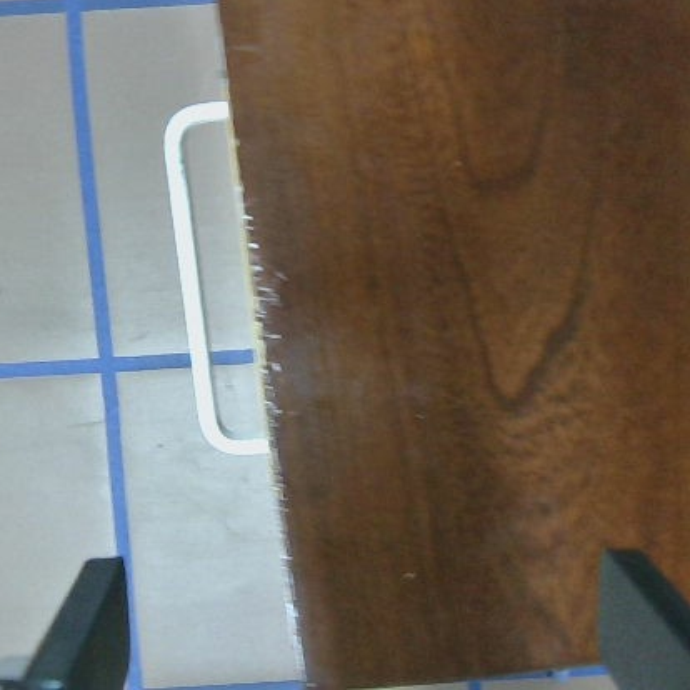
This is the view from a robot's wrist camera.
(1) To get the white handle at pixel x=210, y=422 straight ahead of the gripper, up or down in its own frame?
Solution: down
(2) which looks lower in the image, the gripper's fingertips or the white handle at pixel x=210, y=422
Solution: the gripper's fingertips
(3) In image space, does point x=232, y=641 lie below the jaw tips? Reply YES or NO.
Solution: YES
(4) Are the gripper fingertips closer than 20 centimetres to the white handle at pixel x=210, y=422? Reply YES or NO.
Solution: NO
